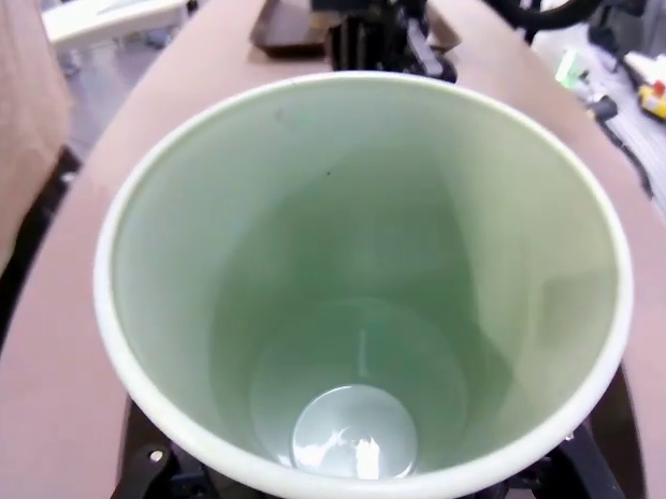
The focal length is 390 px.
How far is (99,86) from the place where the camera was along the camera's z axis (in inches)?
95.21

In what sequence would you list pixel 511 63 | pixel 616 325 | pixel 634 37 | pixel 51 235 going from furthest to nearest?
pixel 634 37 > pixel 511 63 > pixel 51 235 > pixel 616 325

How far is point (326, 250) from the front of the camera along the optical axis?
5.76 inches

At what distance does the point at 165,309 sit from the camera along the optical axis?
0.10 m

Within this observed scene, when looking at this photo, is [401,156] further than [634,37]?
No

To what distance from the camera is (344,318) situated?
165 millimetres

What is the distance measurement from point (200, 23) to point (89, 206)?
1.554 feet

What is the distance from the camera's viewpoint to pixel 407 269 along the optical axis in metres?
0.15

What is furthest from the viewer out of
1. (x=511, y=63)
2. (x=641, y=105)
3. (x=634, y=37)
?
(x=634, y=37)

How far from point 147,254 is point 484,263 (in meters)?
0.10

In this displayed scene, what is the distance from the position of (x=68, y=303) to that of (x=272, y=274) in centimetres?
21.3

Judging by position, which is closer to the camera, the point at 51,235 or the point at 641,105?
the point at 51,235

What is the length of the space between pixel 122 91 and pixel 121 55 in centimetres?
80.7

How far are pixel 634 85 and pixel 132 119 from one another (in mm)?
1206

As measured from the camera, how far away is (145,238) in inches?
3.57

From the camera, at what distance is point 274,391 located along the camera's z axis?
0.16m

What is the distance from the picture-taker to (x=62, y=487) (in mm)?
167

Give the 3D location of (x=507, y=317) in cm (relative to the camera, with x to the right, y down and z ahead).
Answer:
(5.6, 2.1, 11.5)

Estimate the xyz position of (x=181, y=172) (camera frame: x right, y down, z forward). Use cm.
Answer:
(-4.2, -2.1, 10.0)

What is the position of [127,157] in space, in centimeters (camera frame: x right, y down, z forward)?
(-20.9, -9.5, 35.3)

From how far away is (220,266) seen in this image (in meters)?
0.12

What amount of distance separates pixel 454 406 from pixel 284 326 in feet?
0.26

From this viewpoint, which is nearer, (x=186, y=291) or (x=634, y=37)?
(x=186, y=291)
